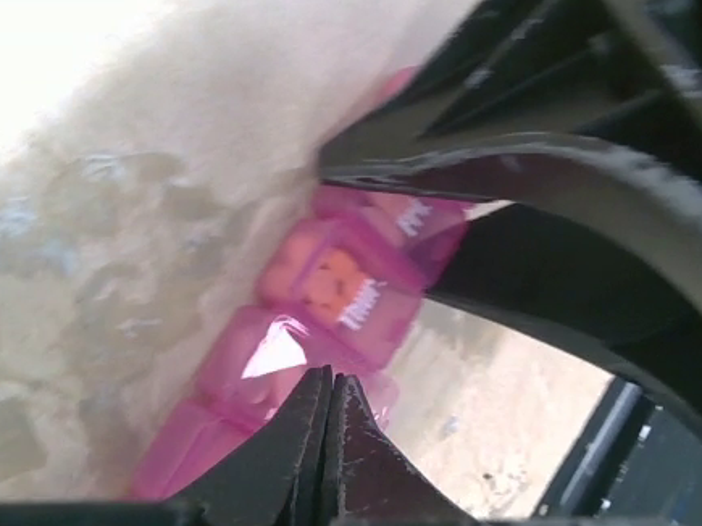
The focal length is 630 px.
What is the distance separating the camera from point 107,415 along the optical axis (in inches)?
5.97

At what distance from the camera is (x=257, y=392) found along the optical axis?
160mm

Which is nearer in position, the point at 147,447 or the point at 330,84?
the point at 147,447

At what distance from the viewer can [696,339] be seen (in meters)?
0.13

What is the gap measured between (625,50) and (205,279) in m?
0.11

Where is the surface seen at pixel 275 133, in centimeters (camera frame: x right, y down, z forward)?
(-2.0, -3.5, 17.2)

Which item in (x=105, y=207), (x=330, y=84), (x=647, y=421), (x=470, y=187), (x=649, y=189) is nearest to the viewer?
(x=649, y=189)

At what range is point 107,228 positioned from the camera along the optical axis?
0.15m

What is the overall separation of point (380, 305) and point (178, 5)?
0.297ft

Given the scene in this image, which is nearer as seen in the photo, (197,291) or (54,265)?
(54,265)

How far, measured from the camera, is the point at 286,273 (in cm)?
16.6

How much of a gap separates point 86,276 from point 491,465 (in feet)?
0.55

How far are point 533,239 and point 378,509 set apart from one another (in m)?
0.11

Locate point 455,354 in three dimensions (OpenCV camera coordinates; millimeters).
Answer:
(37, 33, 223)

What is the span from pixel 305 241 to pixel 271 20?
0.06 m

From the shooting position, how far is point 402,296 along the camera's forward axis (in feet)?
0.57

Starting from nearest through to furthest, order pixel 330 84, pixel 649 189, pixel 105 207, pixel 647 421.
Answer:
pixel 649 189, pixel 105 207, pixel 330 84, pixel 647 421

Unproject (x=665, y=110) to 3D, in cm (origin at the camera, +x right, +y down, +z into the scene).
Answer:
(4.6, -2.2, 9.1)

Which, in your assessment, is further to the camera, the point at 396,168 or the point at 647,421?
the point at 647,421

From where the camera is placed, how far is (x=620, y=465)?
11.69 inches

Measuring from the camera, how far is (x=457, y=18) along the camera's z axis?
209mm

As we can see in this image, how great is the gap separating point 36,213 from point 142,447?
6.2 centimetres

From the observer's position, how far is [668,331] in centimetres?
13.5
